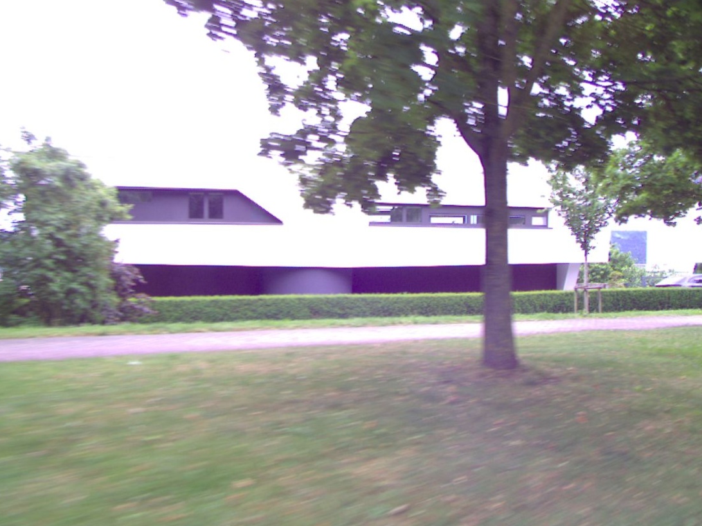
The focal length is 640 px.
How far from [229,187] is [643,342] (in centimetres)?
2079

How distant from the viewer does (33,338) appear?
34.7 feet

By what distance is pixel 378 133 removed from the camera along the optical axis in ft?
20.4

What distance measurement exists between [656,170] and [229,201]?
18.5m

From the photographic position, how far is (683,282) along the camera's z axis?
3030cm

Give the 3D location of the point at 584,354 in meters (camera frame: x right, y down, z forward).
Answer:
(3.01, 1.15, 8.30)

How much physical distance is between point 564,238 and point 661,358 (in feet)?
83.2

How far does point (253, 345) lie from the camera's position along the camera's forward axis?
1048cm

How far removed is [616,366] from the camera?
7.62 meters

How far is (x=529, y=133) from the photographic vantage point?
7759 mm

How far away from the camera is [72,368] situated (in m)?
7.16

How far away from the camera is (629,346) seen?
9.82 meters

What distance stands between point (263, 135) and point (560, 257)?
28.7m

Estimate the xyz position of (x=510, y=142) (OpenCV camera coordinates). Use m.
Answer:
(1.93, -1.41, 7.82)

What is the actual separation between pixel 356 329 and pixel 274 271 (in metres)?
16.8

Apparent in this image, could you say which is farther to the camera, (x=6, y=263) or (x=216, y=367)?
(x=6, y=263)

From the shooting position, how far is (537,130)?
762cm

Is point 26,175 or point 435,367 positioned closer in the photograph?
point 435,367

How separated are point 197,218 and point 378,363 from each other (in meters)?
22.3

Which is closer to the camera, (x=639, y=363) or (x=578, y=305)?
(x=639, y=363)

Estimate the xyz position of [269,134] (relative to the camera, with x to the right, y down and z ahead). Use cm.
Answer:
(-83, -127, 653)

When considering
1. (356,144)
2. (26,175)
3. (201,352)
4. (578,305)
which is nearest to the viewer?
(356,144)

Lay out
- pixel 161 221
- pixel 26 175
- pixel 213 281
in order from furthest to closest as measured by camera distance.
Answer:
1. pixel 213 281
2. pixel 161 221
3. pixel 26 175
